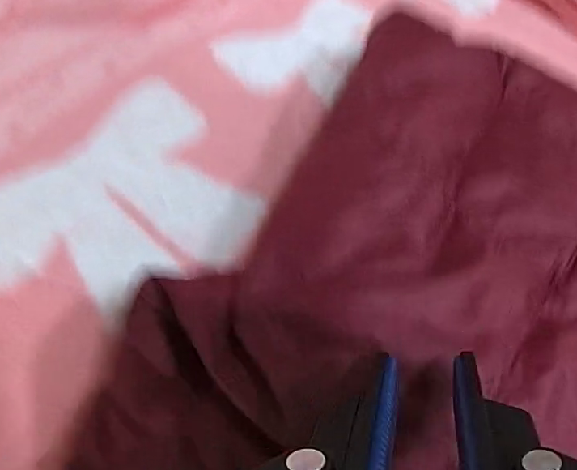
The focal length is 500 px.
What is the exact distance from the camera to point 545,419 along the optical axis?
0.13 metres

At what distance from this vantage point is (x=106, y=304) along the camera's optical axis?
0.535 feet

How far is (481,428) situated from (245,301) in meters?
0.08

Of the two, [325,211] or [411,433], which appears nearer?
[411,433]

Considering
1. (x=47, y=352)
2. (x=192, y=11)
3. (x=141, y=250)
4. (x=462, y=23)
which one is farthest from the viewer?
(x=462, y=23)

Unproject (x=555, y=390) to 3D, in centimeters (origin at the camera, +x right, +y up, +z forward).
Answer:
(8.0, -4.9, 13.2)

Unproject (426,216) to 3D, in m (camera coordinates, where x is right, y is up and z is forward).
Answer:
(0.048, 0.006, 0.168)

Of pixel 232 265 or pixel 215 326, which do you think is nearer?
pixel 215 326

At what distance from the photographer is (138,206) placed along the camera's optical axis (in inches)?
7.42

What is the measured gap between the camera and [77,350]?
5.95 inches

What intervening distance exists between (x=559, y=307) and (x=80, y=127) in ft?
0.68

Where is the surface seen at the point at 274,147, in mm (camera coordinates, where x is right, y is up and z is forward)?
(-7, 39, 224)

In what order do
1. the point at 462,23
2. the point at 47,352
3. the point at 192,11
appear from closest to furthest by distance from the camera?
the point at 47,352, the point at 192,11, the point at 462,23

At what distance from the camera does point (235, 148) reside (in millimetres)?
217

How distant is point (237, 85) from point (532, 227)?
0.15 metres

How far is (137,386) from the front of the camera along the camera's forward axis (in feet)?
0.47

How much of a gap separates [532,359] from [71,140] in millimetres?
197

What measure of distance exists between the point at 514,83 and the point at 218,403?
0.21m

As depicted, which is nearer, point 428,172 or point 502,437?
point 502,437

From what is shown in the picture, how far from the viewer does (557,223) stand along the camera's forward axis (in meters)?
0.17

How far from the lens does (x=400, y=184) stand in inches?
6.88

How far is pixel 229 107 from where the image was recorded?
230mm

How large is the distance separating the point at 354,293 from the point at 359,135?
70 mm
